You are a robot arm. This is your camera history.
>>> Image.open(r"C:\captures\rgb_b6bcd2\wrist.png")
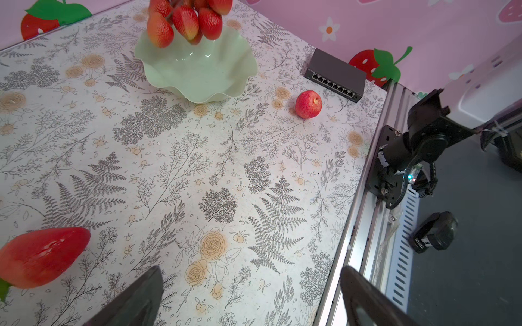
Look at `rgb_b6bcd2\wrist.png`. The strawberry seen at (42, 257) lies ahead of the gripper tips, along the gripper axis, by 80 millimeters.
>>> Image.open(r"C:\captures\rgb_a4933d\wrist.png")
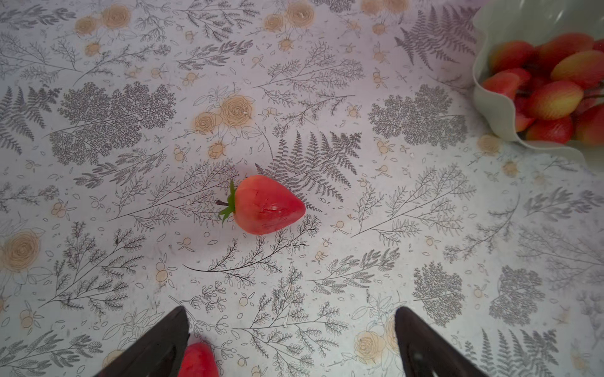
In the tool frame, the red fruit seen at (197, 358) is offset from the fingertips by 89 millimeters left, 128 millimeters down and 53 millimeters forward.
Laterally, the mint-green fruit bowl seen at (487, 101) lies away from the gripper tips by 220 millimeters right.
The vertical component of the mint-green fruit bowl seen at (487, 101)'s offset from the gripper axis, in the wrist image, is 71 millimeters up.
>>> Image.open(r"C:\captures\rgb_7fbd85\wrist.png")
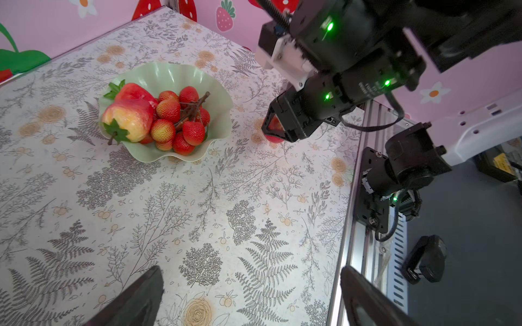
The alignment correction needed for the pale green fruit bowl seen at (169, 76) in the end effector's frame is 171 millimeters left and 80 millimeters up.
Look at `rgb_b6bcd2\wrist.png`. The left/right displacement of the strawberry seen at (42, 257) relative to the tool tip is 230 millimeters left.
